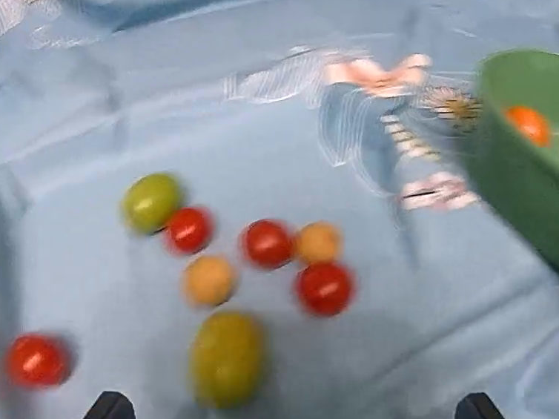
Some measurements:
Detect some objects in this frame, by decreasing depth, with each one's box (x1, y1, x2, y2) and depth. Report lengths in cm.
- orange cherry tomato: [506, 106, 551, 147]; 28.8 cm
- green round fruit: [122, 173, 183, 235]; 25.3 cm
- red cherry tomato: [166, 207, 213, 254]; 24.8 cm
- red cherry tomato: [241, 220, 293, 269]; 24.2 cm
- small orange-yellow fruit: [295, 221, 342, 265]; 23.9 cm
- small orange-yellow fruit: [183, 254, 237, 307]; 22.7 cm
- red cherry tomato: [295, 262, 354, 317]; 22.1 cm
- green round fruit: [190, 311, 266, 409]; 18.8 cm
- red cherry tomato: [6, 334, 68, 387]; 18.8 cm

